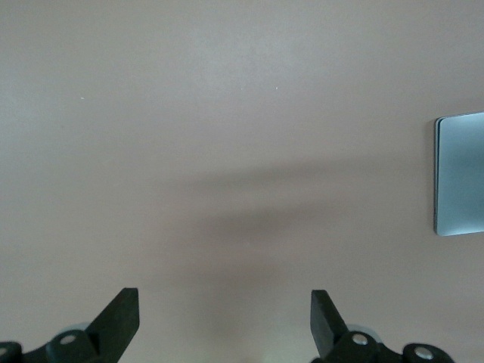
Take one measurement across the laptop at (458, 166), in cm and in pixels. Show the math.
Physical size ≈ 20.9 cm
Endpoints: (458, 115), (458, 234)
Apparent size = 234 - 115 = 119 px
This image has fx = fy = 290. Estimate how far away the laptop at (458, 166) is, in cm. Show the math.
Depth = focal length * physical size / apparent size = 290 * 20.9 / 119 = 50.9 cm
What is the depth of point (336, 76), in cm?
46.7
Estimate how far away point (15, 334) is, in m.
0.623
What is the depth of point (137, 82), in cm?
48.4
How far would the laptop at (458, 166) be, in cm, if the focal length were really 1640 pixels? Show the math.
Depth = focal length * physical size / apparent size = 1640 * 20.9 / 119 = 288.0 cm
